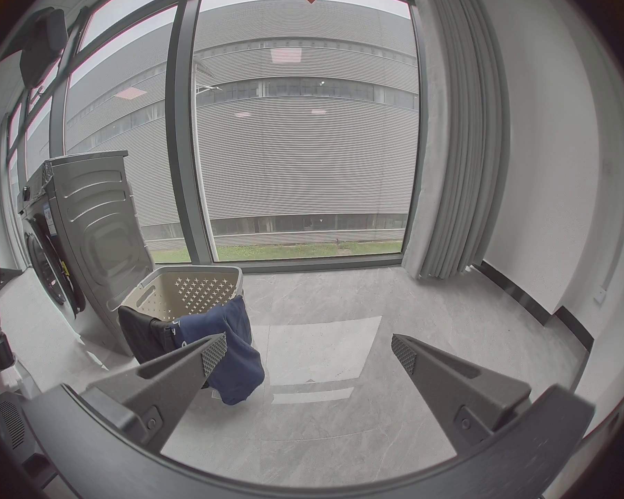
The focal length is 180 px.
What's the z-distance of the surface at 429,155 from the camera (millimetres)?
Close to 801 millimetres.

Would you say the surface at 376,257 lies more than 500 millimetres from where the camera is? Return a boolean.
true

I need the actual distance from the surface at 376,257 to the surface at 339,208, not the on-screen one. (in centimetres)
45 centimetres

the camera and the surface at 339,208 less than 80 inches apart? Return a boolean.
true

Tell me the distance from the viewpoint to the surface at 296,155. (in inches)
Somewhere near 37 inches.

